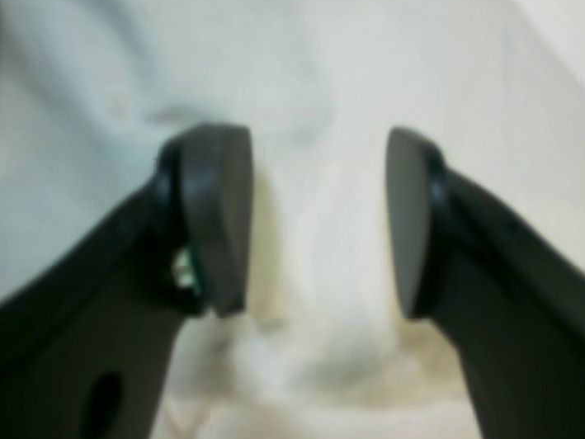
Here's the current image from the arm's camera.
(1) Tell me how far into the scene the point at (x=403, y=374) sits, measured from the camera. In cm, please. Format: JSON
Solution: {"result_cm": 21.0}
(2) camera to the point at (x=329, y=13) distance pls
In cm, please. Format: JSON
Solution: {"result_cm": 15.6}
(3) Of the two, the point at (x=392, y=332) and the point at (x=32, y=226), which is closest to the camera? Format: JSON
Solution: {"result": "point at (x=32, y=226)"}
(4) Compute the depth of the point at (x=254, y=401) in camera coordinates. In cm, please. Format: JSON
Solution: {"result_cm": 20.1}
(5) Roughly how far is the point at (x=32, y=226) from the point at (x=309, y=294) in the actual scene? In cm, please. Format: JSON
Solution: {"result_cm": 10.5}
